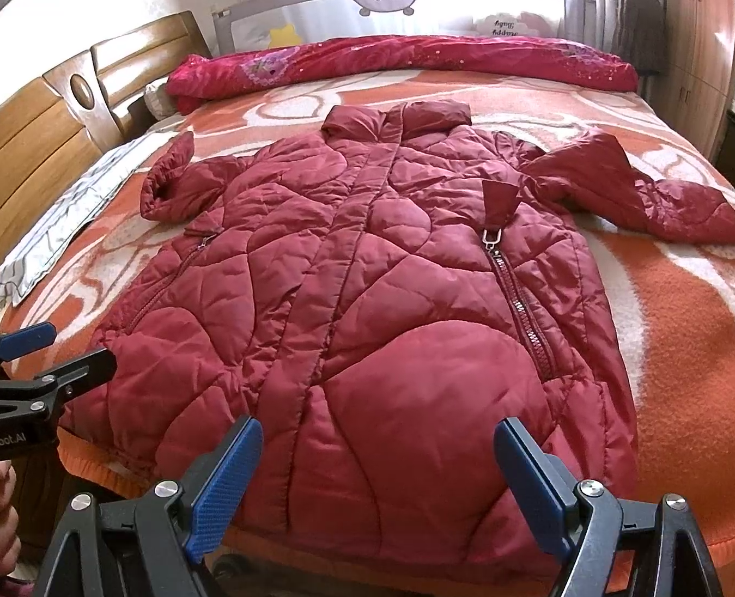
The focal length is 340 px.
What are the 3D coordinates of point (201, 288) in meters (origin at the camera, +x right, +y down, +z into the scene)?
(-0.160, -0.012, 0.298)

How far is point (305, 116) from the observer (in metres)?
0.73

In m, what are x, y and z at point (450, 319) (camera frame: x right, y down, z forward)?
(0.062, 0.015, 0.246)

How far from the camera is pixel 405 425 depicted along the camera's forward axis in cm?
18.5

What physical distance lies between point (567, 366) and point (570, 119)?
69.1 cm

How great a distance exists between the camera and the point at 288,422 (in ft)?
0.68

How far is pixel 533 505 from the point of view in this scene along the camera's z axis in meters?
0.07

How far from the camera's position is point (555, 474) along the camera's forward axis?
75 mm

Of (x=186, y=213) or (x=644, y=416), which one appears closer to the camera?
(x=644, y=416)

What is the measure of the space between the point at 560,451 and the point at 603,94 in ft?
3.81

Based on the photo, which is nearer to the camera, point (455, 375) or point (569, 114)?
point (455, 375)

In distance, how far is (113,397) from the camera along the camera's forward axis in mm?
215

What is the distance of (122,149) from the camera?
33.50 inches

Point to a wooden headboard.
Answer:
(25, 135)

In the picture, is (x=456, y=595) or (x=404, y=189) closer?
(x=456, y=595)

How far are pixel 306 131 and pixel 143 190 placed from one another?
363 mm

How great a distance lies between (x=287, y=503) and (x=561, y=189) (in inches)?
15.91

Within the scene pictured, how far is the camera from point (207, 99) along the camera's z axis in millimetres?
1102
